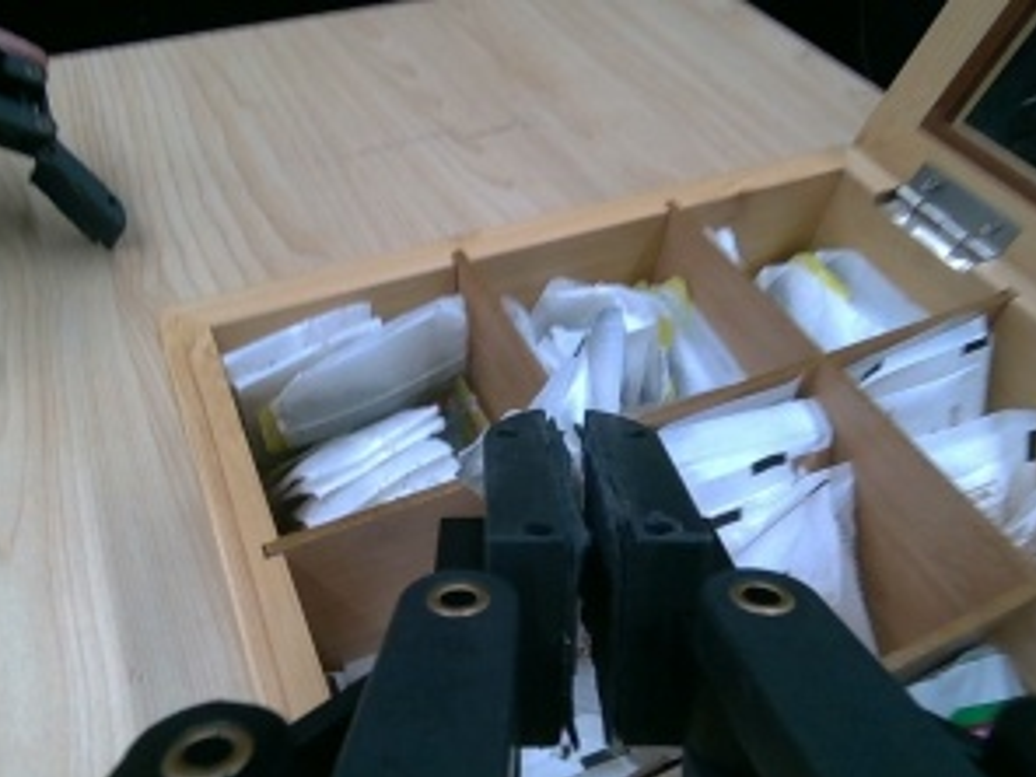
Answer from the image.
How far does the camera sit from the hinge?
1) 13.4 centimeters
2) 23.7 centimeters
3) 7.5 centimeters
4) 4.2 centimeters
Answer: 2
Need to know how long the hinge is before moving on.
1) 1.7 centimeters
2) 3.6 centimeters
3) 2.5 centimeters
Answer: 2
Would a 4 centimeters slot accommodate the hinge widthwise?
1) Yes
2) No
Answer: 1
